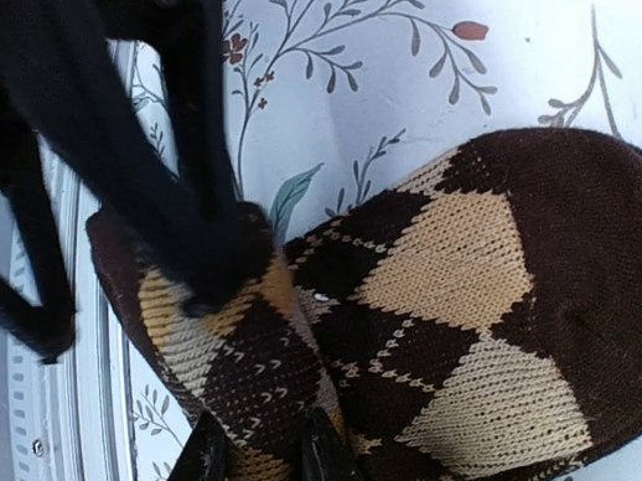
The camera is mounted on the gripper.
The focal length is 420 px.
[request] Determine the displacement, expressed in the gripper frame, that brings the fingertips to the fabric @ column 476, row 300. (in centimetres)
[reply] right: 4.5 cm, up: 3.5 cm, forward: 0.3 cm
